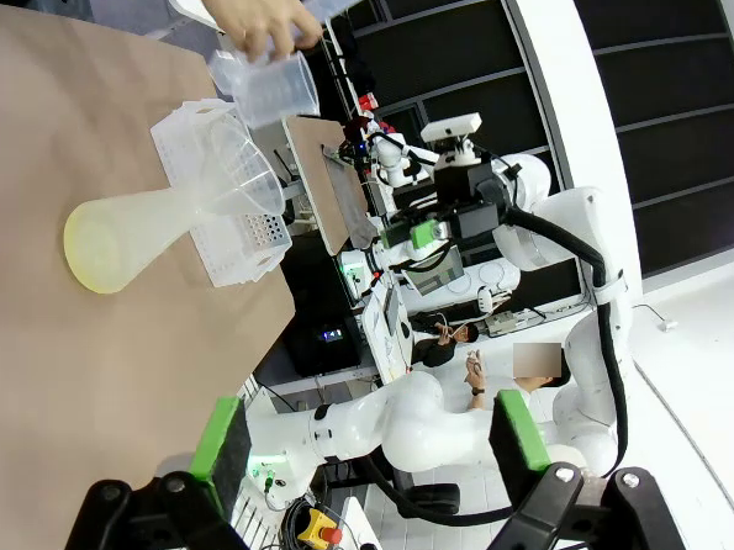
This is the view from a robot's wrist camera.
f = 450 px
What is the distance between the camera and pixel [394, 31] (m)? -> ~4.35 m.
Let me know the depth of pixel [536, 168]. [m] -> ~0.62 m.
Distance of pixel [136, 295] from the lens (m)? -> ~0.49 m.
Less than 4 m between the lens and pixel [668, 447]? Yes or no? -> Yes.
